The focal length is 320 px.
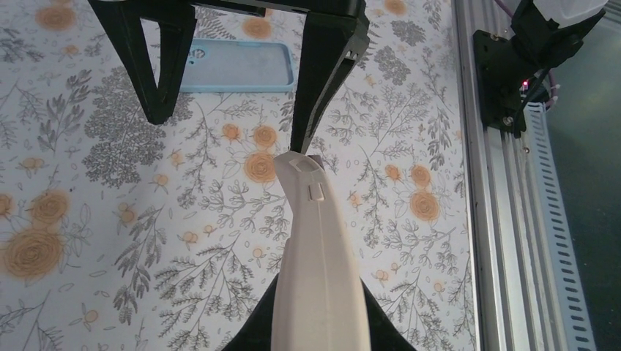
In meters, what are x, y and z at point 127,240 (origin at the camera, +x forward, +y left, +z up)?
(0.297, 0.174, -0.063)

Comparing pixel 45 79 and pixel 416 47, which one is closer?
pixel 45 79

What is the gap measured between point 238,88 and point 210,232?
179 millimetres

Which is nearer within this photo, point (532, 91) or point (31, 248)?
point (31, 248)

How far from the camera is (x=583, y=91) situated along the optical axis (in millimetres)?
562

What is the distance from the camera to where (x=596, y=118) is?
53.8 cm

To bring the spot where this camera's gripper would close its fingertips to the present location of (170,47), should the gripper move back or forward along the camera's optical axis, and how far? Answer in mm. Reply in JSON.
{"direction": "forward", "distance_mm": 107}

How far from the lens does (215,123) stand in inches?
14.49

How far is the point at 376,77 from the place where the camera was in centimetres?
46.0

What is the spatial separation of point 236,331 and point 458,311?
238 millimetres

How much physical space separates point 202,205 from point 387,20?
0.417m

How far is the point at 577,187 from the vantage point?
1.514 feet

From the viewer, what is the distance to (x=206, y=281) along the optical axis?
0.299m

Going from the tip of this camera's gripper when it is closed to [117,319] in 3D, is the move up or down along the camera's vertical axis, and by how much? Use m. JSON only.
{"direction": "down", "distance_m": 0.090}

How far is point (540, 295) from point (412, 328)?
0.574 ft

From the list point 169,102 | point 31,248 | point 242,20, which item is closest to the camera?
point 169,102

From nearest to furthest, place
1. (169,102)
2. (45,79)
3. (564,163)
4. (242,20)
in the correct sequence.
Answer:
(169,102)
(45,79)
(242,20)
(564,163)

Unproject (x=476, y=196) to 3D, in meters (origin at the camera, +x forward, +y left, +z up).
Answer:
(0.416, -0.217, -0.029)

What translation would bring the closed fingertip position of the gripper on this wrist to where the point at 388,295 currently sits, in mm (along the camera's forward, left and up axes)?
(241, -80, -94)

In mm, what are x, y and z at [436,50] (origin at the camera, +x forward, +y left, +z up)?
(518, -204, 205)

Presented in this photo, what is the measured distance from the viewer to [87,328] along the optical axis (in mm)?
263

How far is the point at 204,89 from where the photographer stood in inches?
14.84

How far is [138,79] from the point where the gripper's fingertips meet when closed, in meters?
0.155

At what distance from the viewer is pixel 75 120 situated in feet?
1.083

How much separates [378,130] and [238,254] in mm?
238

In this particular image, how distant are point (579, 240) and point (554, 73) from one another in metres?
0.316

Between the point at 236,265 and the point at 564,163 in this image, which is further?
the point at 564,163
